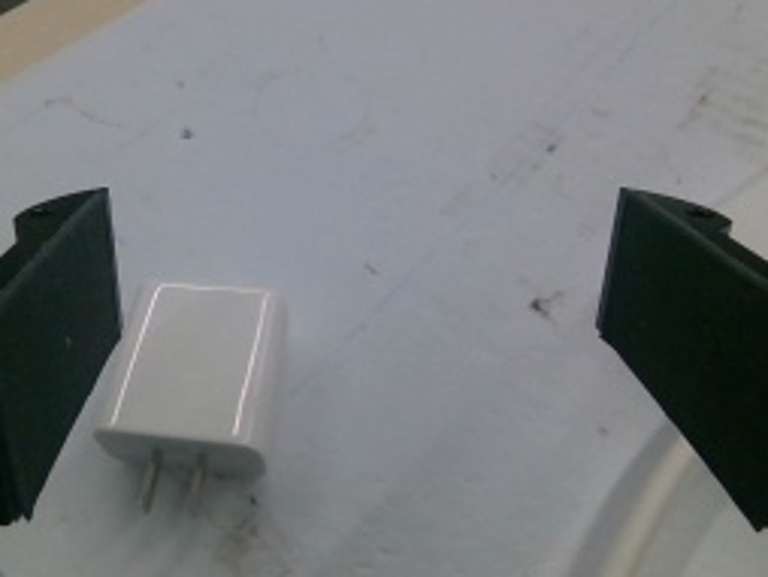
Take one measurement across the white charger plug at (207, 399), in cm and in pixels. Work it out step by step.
True span ≈ 4.5 cm
Edges: (108, 384), (269, 409)
Apparent span = √((269 - 108)² + (409 - 384)²) = 163 px
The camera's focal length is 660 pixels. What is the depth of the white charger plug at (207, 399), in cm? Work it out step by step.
Depth = focal length × true span / apparent span = 660 × 4.5 / 163 = 18.2 cm
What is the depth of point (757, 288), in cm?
7.5
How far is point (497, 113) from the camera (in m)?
0.280
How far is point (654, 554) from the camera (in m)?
0.176
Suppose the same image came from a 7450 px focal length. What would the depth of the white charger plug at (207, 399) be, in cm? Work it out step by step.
Depth = focal length × true span / apparent span = 7450 × 4.5 / 163 = 205.7 cm
